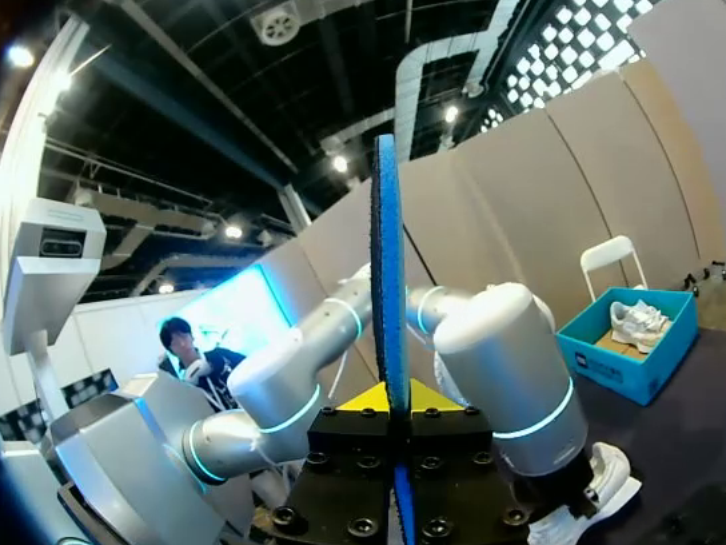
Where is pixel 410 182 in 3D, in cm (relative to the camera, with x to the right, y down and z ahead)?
(29.8, -58.9, 174.9)

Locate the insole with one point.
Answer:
[386, 271]

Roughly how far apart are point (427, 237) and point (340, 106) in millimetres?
4104

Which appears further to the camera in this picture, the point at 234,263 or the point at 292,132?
the point at 234,263

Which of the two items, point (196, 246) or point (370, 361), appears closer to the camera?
point (370, 361)

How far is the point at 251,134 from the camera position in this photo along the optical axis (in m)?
4.247

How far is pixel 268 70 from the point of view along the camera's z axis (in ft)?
10.406

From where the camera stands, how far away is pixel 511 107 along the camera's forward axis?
173.05 inches

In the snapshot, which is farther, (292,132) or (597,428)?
(292,132)

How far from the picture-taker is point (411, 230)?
1.720m

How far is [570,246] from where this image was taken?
162.6 centimetres

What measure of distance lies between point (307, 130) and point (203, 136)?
6.882 feet

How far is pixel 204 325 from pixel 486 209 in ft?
7.406

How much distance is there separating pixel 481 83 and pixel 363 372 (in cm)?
589.5

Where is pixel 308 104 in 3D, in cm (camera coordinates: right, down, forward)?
(-102.6, -288.1, 420.3)

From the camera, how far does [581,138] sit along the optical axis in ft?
4.645

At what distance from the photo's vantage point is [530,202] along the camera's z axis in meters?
1.700

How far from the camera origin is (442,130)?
17.320 ft
